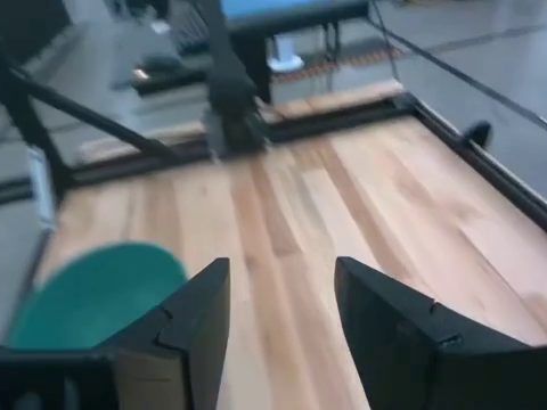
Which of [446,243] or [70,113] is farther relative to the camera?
[70,113]

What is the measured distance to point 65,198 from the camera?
2.293 feet

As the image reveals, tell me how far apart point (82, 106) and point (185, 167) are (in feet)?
0.708

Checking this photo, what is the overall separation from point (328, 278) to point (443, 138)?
15.40 inches

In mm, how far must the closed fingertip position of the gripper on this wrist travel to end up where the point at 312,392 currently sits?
331

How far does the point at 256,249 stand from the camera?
548 millimetres

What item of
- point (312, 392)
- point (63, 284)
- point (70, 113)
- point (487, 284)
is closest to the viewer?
point (63, 284)

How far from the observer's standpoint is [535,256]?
1.620 feet

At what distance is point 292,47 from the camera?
117.74 inches

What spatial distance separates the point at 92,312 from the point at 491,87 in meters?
3.187

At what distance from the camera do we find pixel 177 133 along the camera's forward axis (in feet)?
2.710

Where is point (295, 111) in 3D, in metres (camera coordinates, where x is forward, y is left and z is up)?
(0.837, -0.048, 0.210)

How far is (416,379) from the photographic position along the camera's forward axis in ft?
0.219

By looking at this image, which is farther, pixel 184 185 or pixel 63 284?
pixel 184 185

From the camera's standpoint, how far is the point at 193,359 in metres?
0.059

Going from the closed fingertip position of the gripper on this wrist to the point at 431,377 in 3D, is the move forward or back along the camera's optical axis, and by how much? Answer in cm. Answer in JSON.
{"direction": "back", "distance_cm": 4.7}

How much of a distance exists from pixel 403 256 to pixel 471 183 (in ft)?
0.651

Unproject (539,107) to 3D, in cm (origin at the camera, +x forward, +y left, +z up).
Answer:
(252.8, -172.8, 63.5)

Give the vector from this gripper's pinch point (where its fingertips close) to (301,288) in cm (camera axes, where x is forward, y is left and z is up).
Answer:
(38.0, -3.3, -9.1)

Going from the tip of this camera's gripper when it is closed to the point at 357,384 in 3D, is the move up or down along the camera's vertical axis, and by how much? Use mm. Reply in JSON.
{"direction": "down", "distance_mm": 168}

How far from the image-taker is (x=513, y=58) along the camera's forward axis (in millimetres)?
3135

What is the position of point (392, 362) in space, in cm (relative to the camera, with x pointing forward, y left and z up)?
(7.5, -2.3, -3.1)

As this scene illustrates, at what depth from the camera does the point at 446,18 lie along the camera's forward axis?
3981mm

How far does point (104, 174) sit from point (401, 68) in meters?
3.142

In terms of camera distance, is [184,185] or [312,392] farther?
[184,185]

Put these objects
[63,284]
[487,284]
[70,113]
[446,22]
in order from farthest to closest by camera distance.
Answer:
[446,22] > [70,113] > [487,284] > [63,284]

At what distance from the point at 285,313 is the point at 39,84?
0.545 metres
